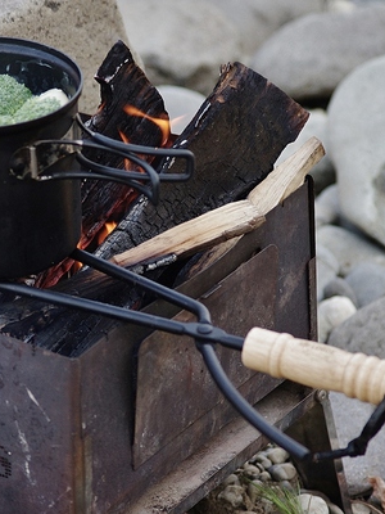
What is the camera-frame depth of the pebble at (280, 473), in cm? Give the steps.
Opposite edges: (269, 473), (296, 470)
Physical size across the view ≈ 8.9 cm
Apparent size = √((296 - 269)² + (473 - 470)²) = 27 px
Focal length ≈ 1010 px
Depth = focal length × physical size / apparent size = 1010 × 8.9 / 27 = 332.9 cm
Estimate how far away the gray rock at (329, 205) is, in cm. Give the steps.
Opposite edges: (326, 187), (330, 224)
Physical size across the view ≈ 18.7 cm
Apparent size = √((330 - 326)² + (224 - 187)²) = 37 px
Depth = focal length × physical size / apparent size = 1010 × 18.7 / 37 = 510.5 cm
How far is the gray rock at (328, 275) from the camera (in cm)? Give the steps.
Opposite edges: (318, 242), (319, 301)
Physical size across the view ≈ 26.7 cm
Apparent size = √((319 - 318)² + (301 - 242)²) = 59 px
Depth = focal length × physical size / apparent size = 1010 × 26.7 / 59 = 457.1 cm
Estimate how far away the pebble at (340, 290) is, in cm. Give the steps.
Opposite edges: (323, 296), (361, 306)
Physical size across the view ≈ 17.1 cm
Apparent size = √((361 - 323)² + (306 - 296)²) = 39 px
Depth = focal length × physical size / apparent size = 1010 × 17.1 / 39 = 442.8 cm
